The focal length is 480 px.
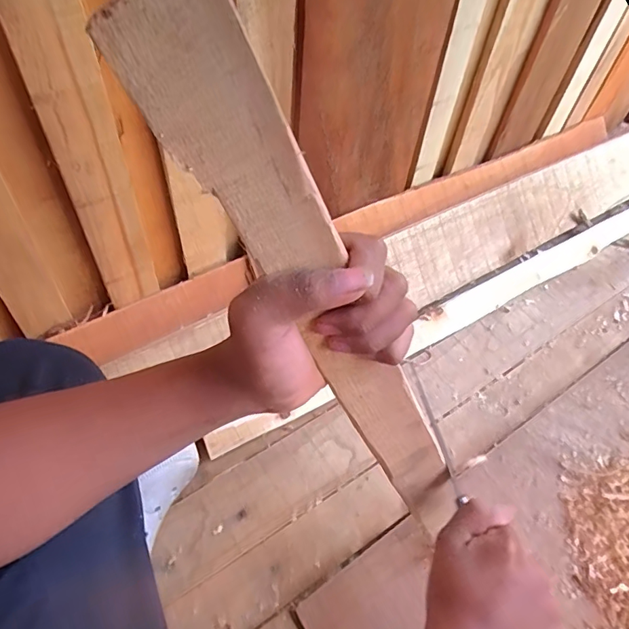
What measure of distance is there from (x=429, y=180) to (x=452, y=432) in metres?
0.40

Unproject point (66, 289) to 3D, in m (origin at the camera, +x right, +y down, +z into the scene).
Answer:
(-0.264, -0.027, 0.498)

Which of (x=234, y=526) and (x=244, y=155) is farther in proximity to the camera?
(x=234, y=526)

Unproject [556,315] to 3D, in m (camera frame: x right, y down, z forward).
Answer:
(0.372, 0.000, 0.747)

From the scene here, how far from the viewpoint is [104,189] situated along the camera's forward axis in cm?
43.8

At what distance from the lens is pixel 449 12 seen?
1.789ft

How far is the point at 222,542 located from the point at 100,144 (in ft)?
1.38

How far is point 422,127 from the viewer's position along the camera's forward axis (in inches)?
26.12

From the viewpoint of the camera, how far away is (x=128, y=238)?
49.1 cm

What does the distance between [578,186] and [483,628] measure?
2.501 feet

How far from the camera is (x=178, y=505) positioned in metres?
0.54

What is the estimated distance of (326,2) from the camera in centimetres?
44.8

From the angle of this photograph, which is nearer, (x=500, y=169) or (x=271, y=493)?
(x=271, y=493)

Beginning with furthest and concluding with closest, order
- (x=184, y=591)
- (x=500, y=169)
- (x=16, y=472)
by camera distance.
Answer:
(x=500, y=169) > (x=184, y=591) > (x=16, y=472)

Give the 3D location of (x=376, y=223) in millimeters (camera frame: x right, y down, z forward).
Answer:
(93, -136, 707)

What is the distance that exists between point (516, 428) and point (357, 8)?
525mm

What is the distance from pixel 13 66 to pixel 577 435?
2.299ft

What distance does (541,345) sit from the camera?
0.72 meters

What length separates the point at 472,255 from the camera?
755mm

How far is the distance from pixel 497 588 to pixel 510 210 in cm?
60.5

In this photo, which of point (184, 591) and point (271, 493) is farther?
point (271, 493)

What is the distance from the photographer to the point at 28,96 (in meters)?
0.33

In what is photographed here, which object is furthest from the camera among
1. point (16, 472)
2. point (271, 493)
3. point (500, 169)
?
point (500, 169)
